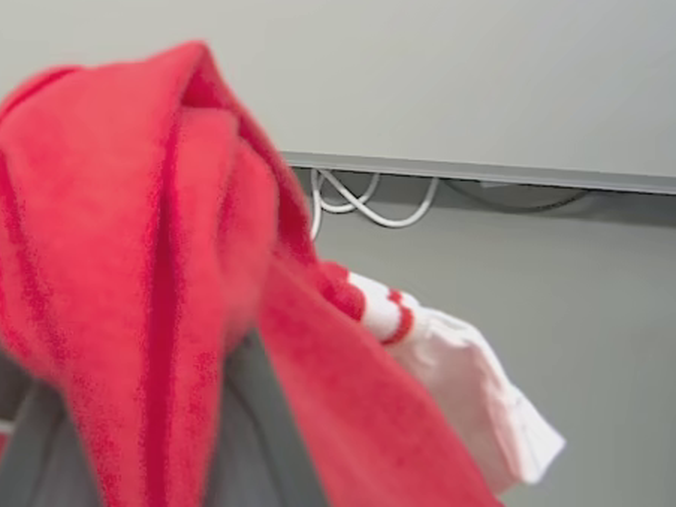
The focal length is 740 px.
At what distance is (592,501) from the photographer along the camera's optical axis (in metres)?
0.61

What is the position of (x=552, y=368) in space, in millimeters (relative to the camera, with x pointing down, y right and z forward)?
(98, 179, 698)

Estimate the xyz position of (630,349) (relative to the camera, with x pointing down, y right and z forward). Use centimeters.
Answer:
(8.1, 24.6, 71.1)

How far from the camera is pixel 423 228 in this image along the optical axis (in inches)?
32.53

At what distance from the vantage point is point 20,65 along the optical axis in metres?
0.78

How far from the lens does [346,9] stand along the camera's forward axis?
0.67m

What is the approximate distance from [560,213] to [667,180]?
112mm

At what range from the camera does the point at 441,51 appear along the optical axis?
685 millimetres

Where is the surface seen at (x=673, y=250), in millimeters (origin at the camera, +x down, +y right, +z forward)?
(-6, 315, 789)

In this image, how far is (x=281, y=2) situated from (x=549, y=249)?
36.5 cm

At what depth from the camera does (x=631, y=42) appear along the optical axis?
654 mm

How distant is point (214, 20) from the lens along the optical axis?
695 mm

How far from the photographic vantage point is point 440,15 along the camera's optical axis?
66.1 cm

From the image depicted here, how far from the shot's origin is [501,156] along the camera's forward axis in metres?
0.76
